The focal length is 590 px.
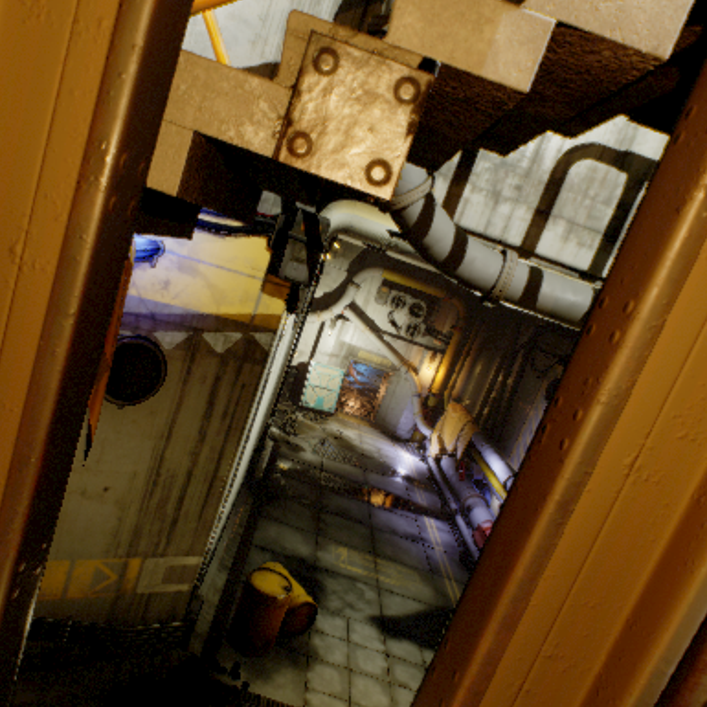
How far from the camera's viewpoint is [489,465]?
20.2 m

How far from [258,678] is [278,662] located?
58 cm

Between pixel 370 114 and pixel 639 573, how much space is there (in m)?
1.69

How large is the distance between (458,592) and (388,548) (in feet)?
6.55

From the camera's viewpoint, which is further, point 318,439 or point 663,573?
point 318,439

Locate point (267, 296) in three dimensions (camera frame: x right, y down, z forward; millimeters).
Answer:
(-1074, -664, 7117)

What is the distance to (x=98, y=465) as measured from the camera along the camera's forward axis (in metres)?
6.54

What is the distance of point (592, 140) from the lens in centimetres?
702

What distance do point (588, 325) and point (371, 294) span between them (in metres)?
23.7

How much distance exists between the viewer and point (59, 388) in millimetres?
1423

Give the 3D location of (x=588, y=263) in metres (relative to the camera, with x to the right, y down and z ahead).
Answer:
(2.73, -1.02, 7.24)

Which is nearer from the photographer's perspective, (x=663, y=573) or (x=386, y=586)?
(x=663, y=573)

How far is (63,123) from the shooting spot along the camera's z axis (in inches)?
57.9

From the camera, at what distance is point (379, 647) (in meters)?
10.7

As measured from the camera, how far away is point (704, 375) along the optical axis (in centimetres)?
162

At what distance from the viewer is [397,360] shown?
2506 cm

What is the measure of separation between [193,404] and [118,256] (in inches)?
224

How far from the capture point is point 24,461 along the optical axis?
1.44m

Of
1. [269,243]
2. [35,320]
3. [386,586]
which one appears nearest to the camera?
[35,320]

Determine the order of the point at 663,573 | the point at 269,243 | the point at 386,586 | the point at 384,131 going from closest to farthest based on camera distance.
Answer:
the point at 663,573, the point at 384,131, the point at 269,243, the point at 386,586

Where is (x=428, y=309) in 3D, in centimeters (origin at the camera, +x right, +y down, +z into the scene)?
(303, -174, 2502)

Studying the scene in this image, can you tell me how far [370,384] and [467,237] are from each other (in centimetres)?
2767
